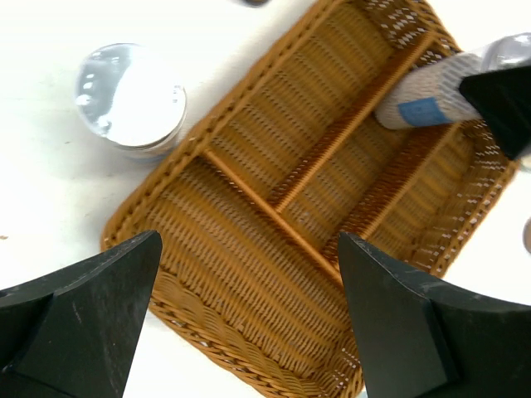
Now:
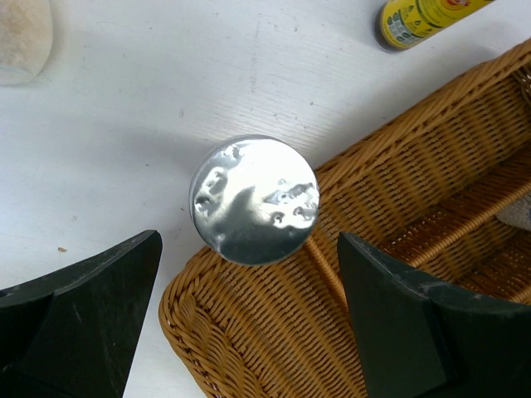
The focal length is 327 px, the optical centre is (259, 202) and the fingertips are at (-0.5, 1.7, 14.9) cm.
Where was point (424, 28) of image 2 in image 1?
out of view
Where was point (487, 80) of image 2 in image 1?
[327, 5]
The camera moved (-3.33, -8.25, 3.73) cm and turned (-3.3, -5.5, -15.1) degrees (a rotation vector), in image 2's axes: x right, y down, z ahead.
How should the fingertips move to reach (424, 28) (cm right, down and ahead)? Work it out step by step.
Match in image 1: out of view, so can't triangulate
Depth ≈ 24.0 cm
Right of the camera ≈ 12.3 cm
Down from the camera ≈ -12.9 cm
From the fingertips = (right, down, depth) − fingertips = (12.3, -12.9, 24.0) − (-0.5, 1.7, 14.9) = (12.8, -14.6, 9.1) cm
Between the fingers? no
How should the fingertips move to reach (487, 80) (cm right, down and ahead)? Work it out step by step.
Match in image 1: (327, 5)
Lens distortion: small
Without the rotation = (327, 5) rotated by (3.3, 5.5, 15.1) degrees = (419, 2)
Disparity in y = 2 − 80 = -78 px
Pixels from centre = 2 − 202 = -200 px
Depth = (focal length × move down − pixels from centre × move ahead) / disparity = (327 × (-8.25) − (-200) × 3.73) / (-78) = (-2697.75 − (-746)) / (-78) = -1951.75 / (-78) = 25.0 cm
Right of the camera ≈ 17.7 cm
Down from the camera ≈ -9.5 cm
From the fingertips = (right, down, depth) − fingertips = (17.7, -9.5, 25.0) − (-0.5, 1.7, 14.9) = (18.2, -11.2, 10.1) cm
Between the fingers? no
